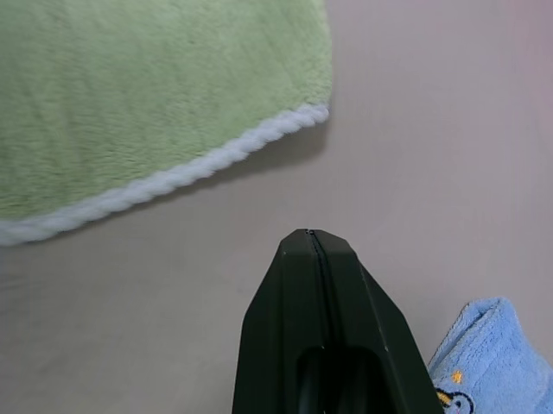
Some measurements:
Query: Would you say point (252, 52) or point (51, 118) is farther from the camera?
(A) point (252, 52)
(B) point (51, 118)
Result: A
Query: Checking: how far is point (227, 94) from my camera right now?
(A) 14 cm
(B) 27 cm
Result: A
Query: What distance is there between point (252, 52) and point (51, 118)?
(A) 8 cm
(B) 5 cm
Result: A
Query: Say which is more distant from the camera: point (365, 153) or point (76, 220).
(A) point (365, 153)
(B) point (76, 220)
Result: A
Query: How far is point (125, 186) located from point (365, 153)?
(A) 7 cm
(B) 4 cm
(C) 12 cm
(D) 21 cm
Result: C
Query: How far is point (125, 186) from me, looking through this camera?
(A) 22 cm
(B) 12 cm
Result: B
